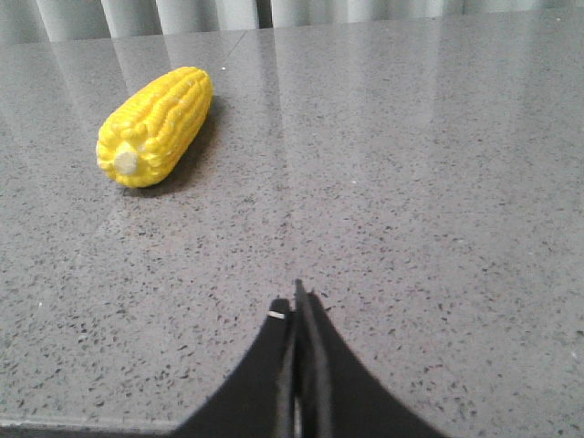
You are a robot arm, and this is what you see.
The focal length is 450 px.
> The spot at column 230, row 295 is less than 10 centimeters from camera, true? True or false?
false
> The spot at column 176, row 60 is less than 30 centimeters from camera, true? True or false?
false
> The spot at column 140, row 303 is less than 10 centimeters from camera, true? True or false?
false
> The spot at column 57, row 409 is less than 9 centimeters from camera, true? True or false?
false
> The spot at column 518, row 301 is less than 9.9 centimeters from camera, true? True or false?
false
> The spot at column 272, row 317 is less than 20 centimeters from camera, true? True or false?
true
